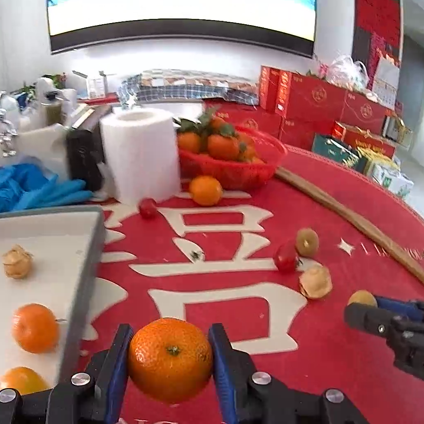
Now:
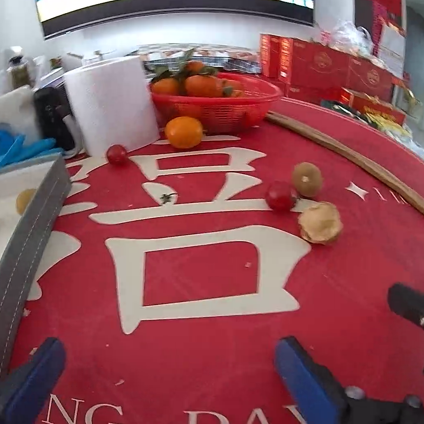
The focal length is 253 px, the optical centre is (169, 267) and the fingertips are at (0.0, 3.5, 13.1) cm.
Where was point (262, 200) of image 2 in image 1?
[271, 260]
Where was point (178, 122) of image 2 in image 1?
[201, 182]
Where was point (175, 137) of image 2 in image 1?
[198, 196]
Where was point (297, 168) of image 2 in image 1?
[300, 233]
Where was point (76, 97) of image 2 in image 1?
[112, 148]
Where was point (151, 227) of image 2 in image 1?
[186, 282]
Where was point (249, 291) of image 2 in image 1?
[263, 336]
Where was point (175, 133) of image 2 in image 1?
[199, 192]
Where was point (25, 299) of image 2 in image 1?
[82, 340]
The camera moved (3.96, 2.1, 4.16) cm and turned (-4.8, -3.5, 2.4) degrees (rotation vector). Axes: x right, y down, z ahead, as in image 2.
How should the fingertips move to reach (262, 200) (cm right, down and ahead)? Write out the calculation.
Match in image 1: (271, 260)
Lens distortion: too large to triangulate
Depth by eye ≈ 17.9 cm
Right of the camera ≈ 7.0 cm
Down from the camera ≈ -5.1 cm
From the fingertips = (right, down, depth) - fingertips = (7.0, -5.1, 17.9) - (0.0, 3.5, 13.1) = (7.0, -8.6, 4.8) cm
Between the fingers? no
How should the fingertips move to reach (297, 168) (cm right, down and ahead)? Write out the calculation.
Match in image 1: (300, 233)
Lens distortion: too large to triangulate
Depth by eye ≈ 17.0 cm
Right of the camera ≈ 10.0 cm
Down from the camera ≈ -7.7 cm
From the fingertips = (right, down, depth) - fingertips = (10.0, -7.7, 17.0) - (0.0, 3.5, 13.1) = (10.0, -11.2, 3.9) cm
Between the fingers? no
